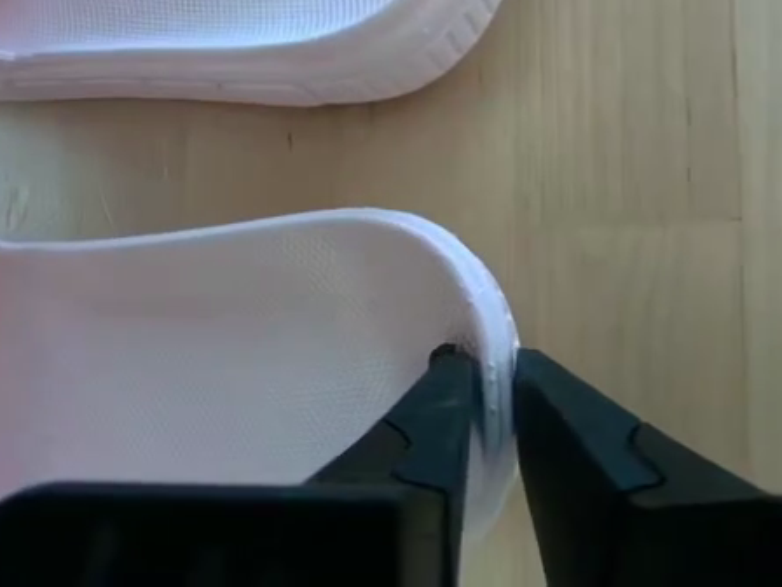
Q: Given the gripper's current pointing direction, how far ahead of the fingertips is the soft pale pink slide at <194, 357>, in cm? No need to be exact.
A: 3 centimeters
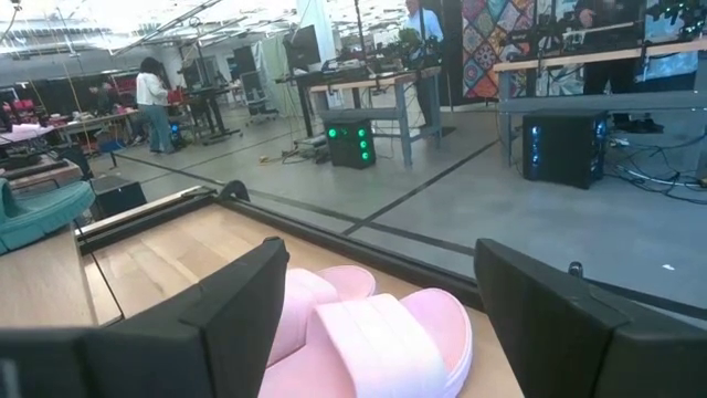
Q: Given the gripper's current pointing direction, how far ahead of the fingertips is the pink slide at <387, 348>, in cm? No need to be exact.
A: 10 centimeters
